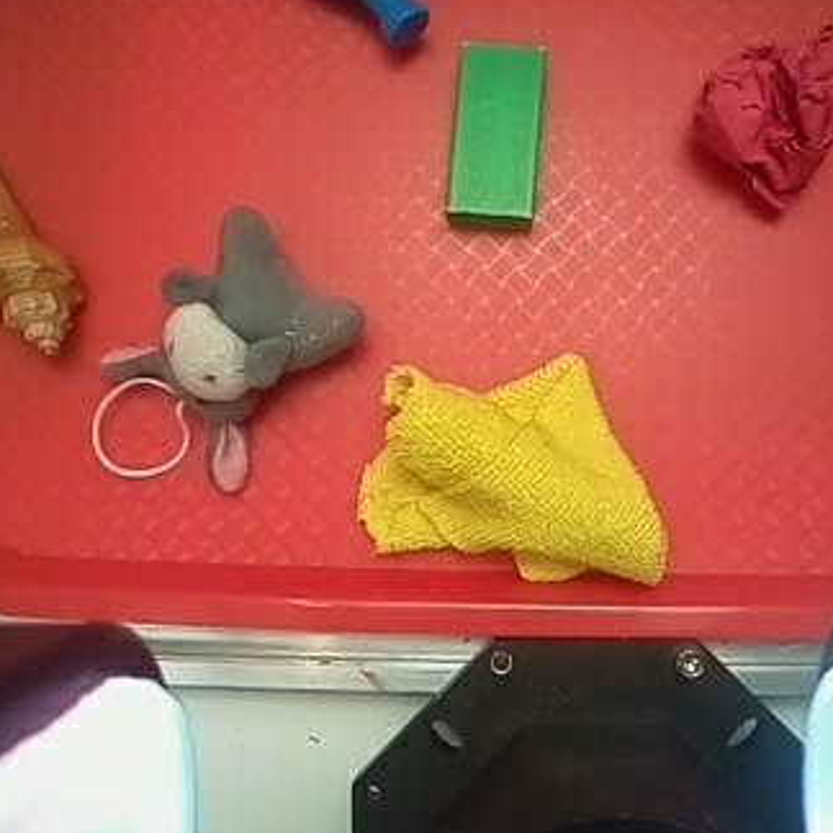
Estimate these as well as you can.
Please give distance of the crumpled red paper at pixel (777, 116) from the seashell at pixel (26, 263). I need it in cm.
Roughly 25.0 cm.
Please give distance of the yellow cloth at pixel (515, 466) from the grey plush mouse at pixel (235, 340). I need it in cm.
Roughly 9.5 cm.
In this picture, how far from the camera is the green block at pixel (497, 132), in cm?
Somewhere near 28.6 cm.
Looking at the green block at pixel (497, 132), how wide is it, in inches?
Roughly 1.2 in.
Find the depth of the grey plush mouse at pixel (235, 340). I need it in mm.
Its depth is about 262 mm.
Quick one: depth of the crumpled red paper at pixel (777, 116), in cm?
27.2 cm.
